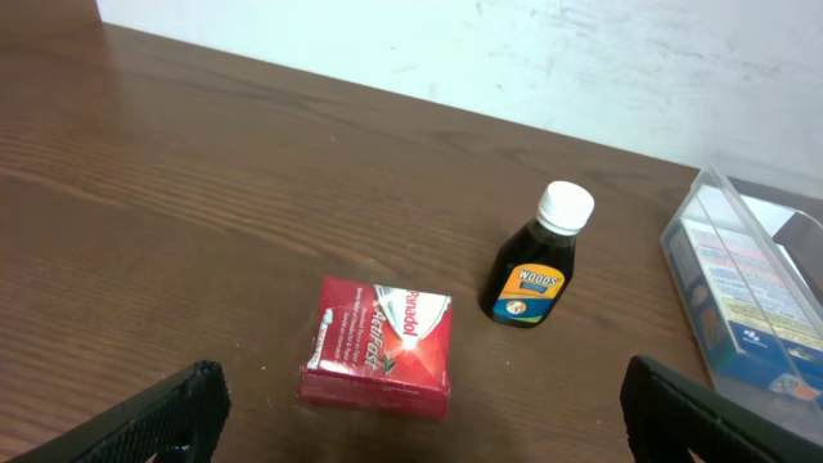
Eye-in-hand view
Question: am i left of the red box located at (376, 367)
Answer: no

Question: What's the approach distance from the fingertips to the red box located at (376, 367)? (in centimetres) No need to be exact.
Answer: 10 centimetres

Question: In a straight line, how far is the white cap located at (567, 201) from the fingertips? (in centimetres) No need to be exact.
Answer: 19 centimetres

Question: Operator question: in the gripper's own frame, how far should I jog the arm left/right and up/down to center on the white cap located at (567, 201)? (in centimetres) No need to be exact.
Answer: 9 centimetres to the right, then 2 centimetres down

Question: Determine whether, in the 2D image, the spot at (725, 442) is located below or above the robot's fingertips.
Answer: below

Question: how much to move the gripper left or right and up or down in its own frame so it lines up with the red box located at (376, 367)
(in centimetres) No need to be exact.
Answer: 2 centimetres to the left, then 10 centimetres down

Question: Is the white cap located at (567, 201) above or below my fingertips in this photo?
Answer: above

